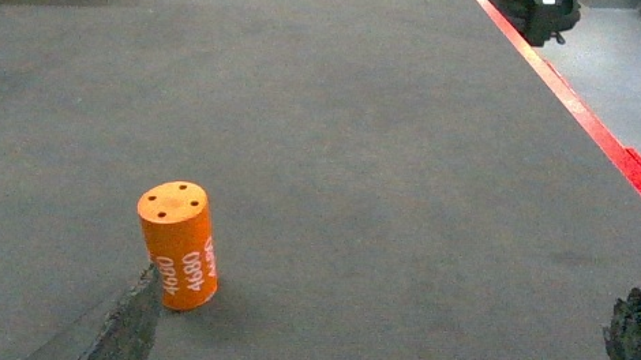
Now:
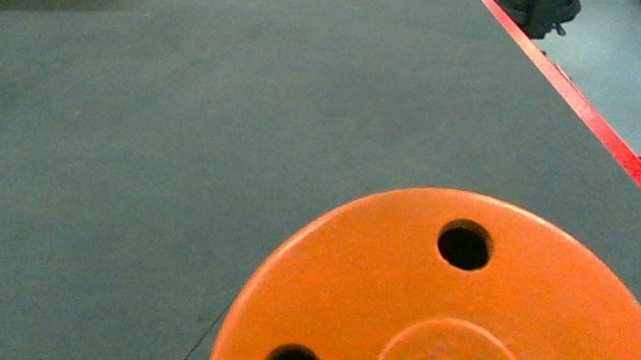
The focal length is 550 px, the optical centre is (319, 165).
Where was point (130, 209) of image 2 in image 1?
[128, 187]
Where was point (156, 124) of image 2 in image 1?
[156, 111]
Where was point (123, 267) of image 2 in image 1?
[121, 240]
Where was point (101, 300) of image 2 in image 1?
[99, 269]
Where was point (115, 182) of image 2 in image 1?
[115, 163]
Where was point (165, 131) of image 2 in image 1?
[165, 118]
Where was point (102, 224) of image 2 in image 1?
[102, 201]
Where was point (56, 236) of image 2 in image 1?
[57, 211]
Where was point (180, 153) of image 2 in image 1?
[179, 138]
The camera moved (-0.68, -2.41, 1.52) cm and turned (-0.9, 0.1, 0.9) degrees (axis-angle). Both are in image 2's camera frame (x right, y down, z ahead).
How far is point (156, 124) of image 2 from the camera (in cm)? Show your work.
Match in image 1: (156, 111)
Lens distortion: small
With the camera's turn undone = (156, 111) rotated by (0.9, -0.1, -0.9) degrees = (154, 105)
Shift in y = 105 − 124 = -19 px
Pixels from centre = 105 − 165 = -60 px
Depth = (focal length × move down − pixels from centre × move ahead) ÷ shift = (550 × (-2.41) − (-60) × 1.52) ÷ (-19) = (-1325.5 − (-91.2)) ÷ (-19) = -1234.3 ÷ (-19) = 65.0 cm
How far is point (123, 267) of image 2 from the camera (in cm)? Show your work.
Match in image 1: (121, 240)
Lens distortion: small
With the camera's turn undone = (121, 240) rotated by (0.9, -0.1, -0.9) degrees = (121, 234)
Shift in y = 234 − 267 = -33 px
Pixels from centre = 234 − 165 = 69 px
Depth = (focal length × move down − pixels from centre × move ahead) ÷ shift = (550 × (-2.41) − 69 × 1.52) ÷ (-33) = (-1325.5 − 104.88) ÷ (-33) = -1430.38 ÷ (-33) = 43.3 cm
